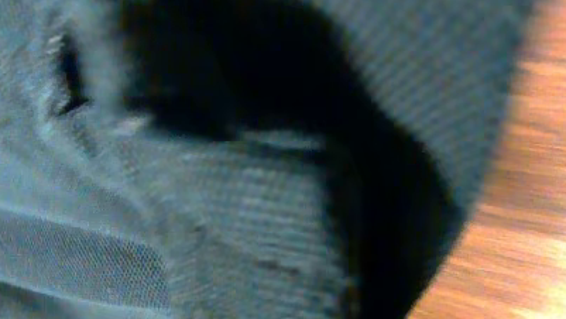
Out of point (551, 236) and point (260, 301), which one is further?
point (260, 301)

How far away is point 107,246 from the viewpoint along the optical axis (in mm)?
132

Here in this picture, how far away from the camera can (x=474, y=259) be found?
6.8 cm

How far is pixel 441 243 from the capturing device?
0.230 ft

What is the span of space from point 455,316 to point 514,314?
0.011 meters

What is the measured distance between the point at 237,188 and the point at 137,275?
0.213 ft

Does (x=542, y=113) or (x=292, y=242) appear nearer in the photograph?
(x=542, y=113)

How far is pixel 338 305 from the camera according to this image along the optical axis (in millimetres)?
74

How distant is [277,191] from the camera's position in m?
0.072

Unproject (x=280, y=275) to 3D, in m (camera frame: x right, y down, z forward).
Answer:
(0.000, 0.019, 0.076)

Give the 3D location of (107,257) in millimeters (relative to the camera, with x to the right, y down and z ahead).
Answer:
(-49, 27, 133)

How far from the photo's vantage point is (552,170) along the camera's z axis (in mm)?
52

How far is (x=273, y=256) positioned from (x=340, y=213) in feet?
0.045

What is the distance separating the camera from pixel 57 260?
0.146 m

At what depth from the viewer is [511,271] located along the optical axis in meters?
0.066

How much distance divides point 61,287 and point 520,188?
14.1cm

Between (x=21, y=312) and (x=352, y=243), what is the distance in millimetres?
182

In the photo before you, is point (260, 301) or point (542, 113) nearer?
point (542, 113)

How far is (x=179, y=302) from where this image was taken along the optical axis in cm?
9.5

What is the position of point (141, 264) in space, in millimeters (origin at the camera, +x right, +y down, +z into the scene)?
(-37, 28, 125)
